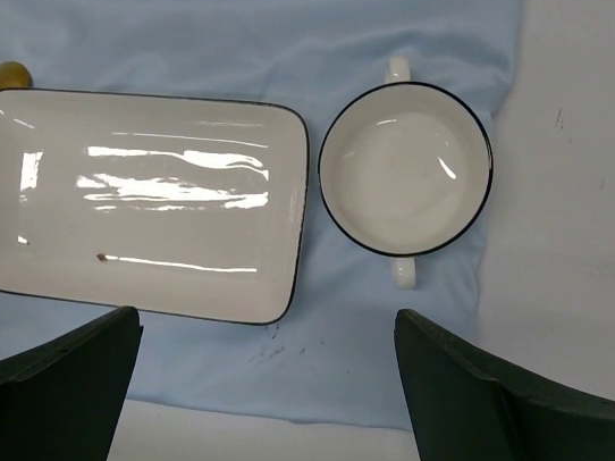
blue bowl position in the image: Not in frame.
white two-handled bowl position in the image: 405,168
